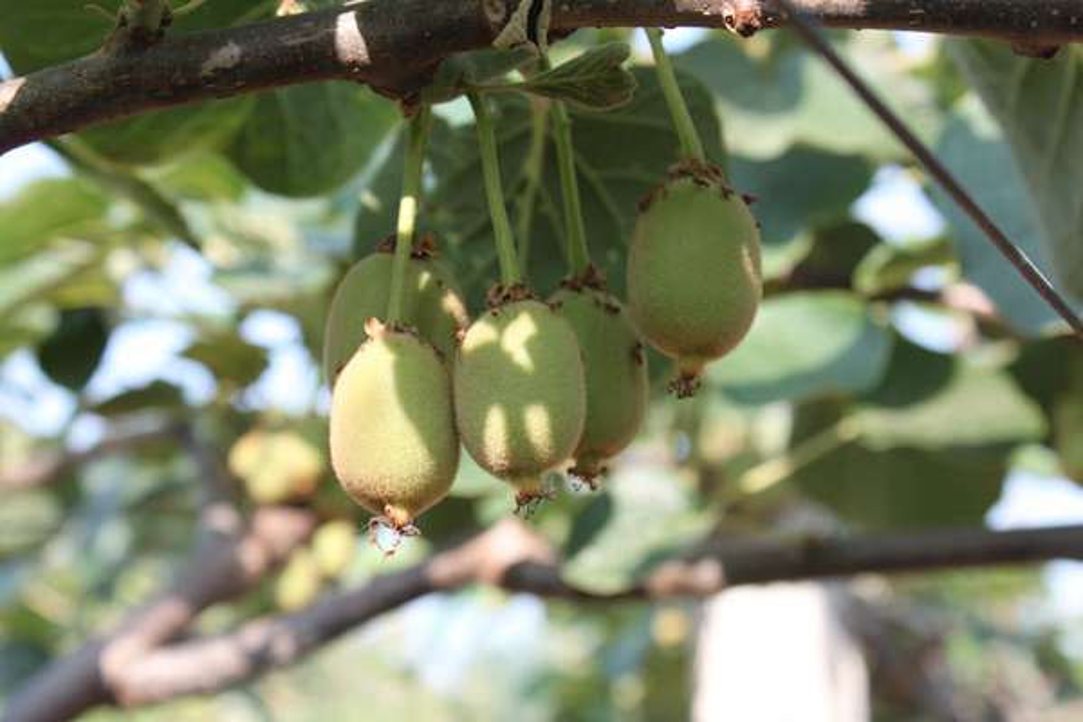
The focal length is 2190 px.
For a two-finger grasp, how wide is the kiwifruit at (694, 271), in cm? ~3.5 centimetres
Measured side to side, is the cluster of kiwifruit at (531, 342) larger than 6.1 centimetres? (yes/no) yes
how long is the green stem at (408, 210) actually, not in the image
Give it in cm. ~6.1 centimetres
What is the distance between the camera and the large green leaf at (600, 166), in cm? ~76.7 centimetres
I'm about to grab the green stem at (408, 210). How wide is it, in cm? ~0.5 centimetres
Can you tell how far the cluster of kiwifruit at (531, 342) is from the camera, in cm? ~57.4 centimetres
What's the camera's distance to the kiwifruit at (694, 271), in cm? ~59.0 centimetres
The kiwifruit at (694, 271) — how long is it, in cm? ~6.2 centimetres
